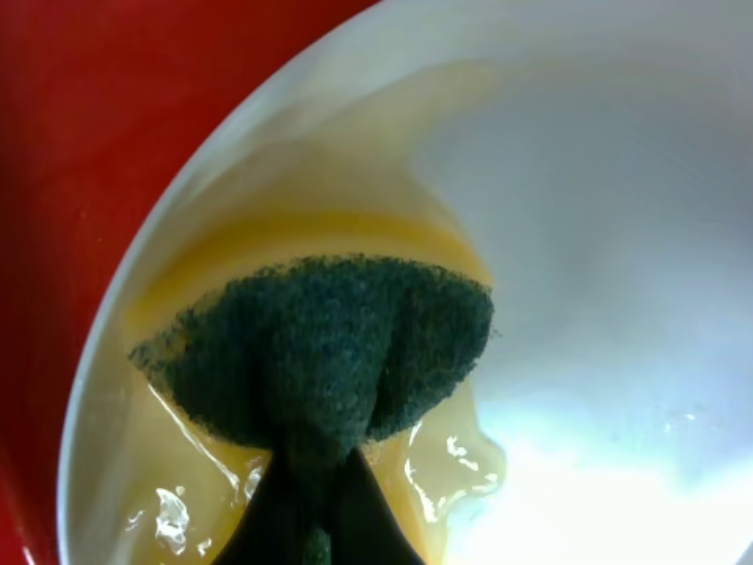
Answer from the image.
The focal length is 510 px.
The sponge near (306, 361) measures 4.9 cm across.
